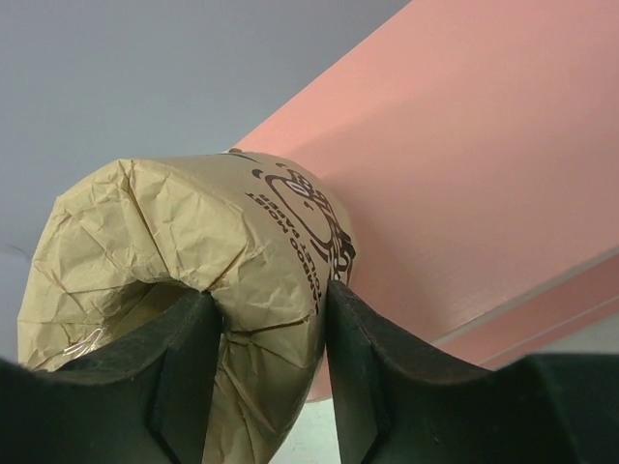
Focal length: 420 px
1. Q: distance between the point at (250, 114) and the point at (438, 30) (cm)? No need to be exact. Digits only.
36
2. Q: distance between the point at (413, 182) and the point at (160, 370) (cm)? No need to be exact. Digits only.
18
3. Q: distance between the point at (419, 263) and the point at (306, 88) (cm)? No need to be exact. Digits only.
14
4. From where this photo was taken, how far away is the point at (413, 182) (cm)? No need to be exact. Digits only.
22
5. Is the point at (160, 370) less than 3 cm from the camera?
no
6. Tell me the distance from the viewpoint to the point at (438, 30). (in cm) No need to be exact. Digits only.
24
